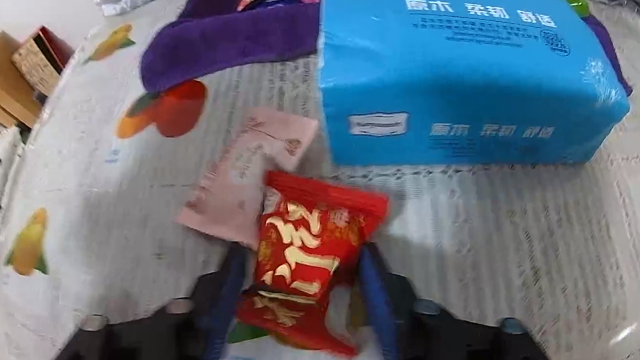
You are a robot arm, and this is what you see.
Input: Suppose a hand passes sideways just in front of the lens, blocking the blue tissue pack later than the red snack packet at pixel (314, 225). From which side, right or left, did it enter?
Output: Left.
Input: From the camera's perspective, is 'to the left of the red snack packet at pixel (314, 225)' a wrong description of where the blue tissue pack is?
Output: Yes.
